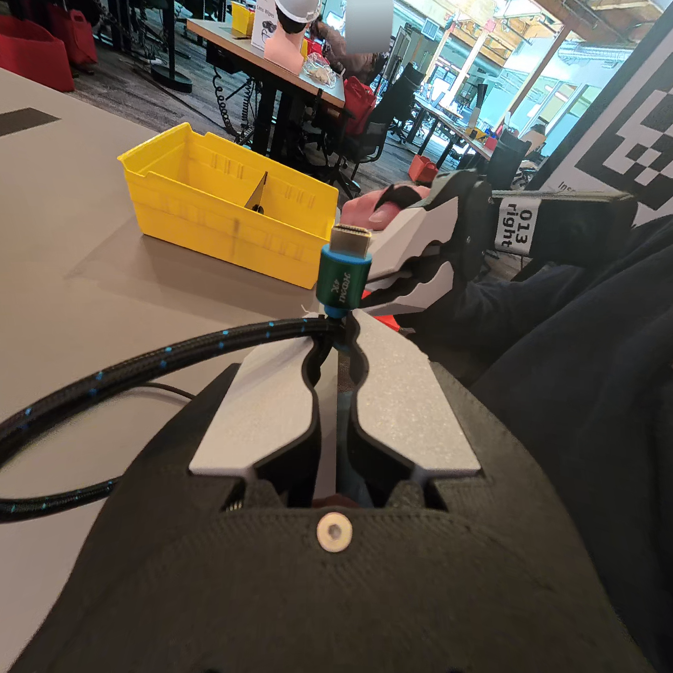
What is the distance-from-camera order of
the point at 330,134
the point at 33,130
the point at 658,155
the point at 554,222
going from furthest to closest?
1. the point at 330,134
2. the point at 33,130
3. the point at 658,155
4. the point at 554,222

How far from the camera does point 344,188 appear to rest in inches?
97.24

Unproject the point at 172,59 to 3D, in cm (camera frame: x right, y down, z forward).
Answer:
(-160.4, -270.9, 276.4)

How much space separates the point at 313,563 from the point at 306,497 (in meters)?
0.258

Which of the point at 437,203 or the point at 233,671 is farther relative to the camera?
the point at 437,203

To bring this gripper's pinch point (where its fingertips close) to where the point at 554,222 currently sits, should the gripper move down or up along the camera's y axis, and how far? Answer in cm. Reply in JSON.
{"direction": "up", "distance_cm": 6.7}

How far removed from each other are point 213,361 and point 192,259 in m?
0.186

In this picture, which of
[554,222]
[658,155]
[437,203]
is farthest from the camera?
[658,155]

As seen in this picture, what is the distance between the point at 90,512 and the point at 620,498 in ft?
1.284

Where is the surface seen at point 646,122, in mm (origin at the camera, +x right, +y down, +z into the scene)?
(462, -319, 420)

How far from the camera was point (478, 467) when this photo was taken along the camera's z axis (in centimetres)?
6.3

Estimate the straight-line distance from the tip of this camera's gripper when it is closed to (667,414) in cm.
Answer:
26.8

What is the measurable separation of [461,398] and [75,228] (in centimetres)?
51.1

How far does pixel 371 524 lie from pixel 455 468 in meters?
0.024

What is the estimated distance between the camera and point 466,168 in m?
3.754

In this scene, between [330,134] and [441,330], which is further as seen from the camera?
[330,134]

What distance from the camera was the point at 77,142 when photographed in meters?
0.501

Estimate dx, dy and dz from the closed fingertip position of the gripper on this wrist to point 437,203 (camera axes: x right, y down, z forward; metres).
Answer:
(0.060, -0.069, 0.026)

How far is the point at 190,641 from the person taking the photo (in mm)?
38

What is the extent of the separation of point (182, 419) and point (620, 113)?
2.345 ft

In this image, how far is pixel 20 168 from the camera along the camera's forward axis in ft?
1.345

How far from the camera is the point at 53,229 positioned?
0.363m

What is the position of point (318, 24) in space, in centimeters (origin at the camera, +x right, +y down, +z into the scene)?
(-12.9, -227.0, 205.6)

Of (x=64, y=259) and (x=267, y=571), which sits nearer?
(x=267, y=571)

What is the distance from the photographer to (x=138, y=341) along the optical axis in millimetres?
312

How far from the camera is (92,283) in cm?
33.5

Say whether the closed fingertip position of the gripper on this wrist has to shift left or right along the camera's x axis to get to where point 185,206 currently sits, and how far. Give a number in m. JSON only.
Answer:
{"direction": "left", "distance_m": 0.200}
